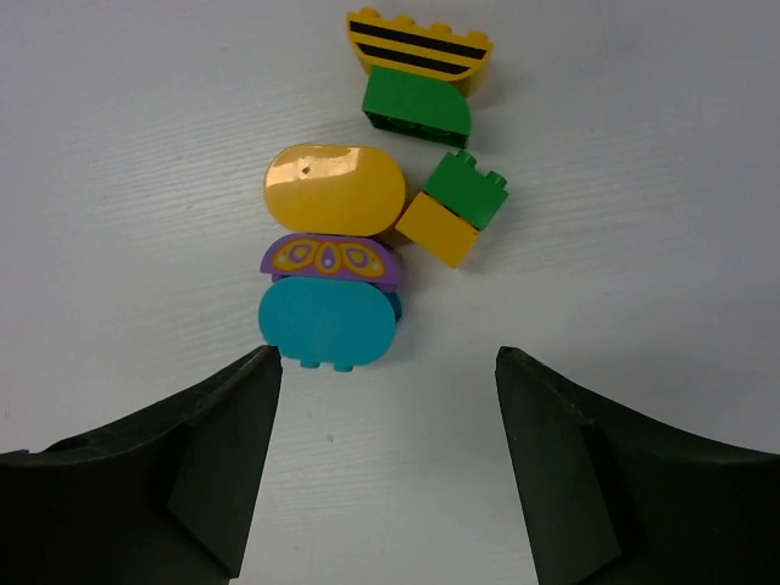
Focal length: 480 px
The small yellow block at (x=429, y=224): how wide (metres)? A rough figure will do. Approximately 0.02 m.
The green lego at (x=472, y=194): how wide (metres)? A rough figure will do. Approximately 0.02 m.
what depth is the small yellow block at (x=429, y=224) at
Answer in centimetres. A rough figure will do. I'd estimate 20 cm.
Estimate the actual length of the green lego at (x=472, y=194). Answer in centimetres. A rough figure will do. Around 3 cm, longest side.
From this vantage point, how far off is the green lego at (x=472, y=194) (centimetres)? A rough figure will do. The green lego at (x=472, y=194) sits about 20 cm away.
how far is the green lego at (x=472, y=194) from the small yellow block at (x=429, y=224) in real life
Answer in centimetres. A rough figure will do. About 2 cm apart.
